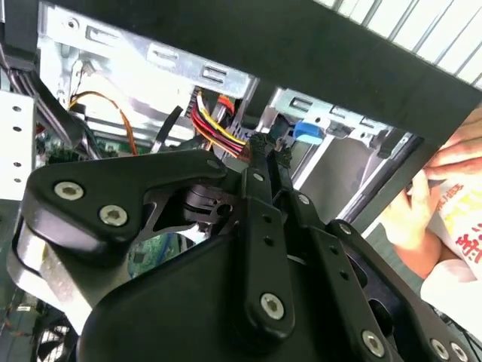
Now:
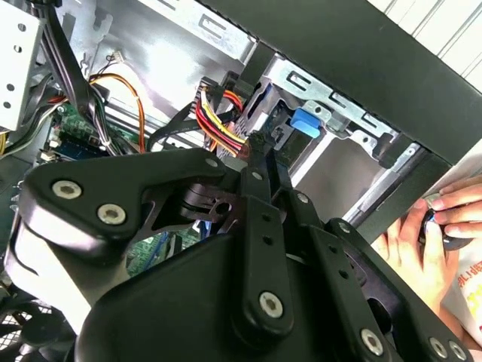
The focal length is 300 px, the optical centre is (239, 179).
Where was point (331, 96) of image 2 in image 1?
[332, 111]
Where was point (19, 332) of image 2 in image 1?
[62, 344]
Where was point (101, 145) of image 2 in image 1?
hidden
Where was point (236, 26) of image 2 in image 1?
[236, 69]
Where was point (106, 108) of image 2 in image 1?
[88, 124]
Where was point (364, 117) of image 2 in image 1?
[362, 121]
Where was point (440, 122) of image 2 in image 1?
[430, 114]
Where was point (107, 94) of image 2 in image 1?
[84, 109]
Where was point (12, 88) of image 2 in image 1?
[19, 164]
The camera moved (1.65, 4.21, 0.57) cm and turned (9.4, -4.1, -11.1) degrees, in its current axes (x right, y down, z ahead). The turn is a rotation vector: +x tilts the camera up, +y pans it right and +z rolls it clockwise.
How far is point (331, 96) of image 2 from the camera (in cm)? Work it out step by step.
Same point in image 1: (332, 111)
Lens distortion: small
With the camera's turn undone = (332, 111) rotated by (-9.4, 4.1, 11.1) degrees = (361, 181)
Disparity in y = 181 - 96 = 85 px
Pixels from centre = 181 - 179 = 2 px
Depth = (focal length * move down - pixels from centre * move ahead) / disparity = (300 * 4.21 - 2 * 0.57) / 85 = (1263 - 1.14) / 85 = 1261.86 / 85 = 14.8 cm
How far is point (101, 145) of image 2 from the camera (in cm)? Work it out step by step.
Same point in image 1: hidden, so can't triangulate
Depth ~ 31.0 cm
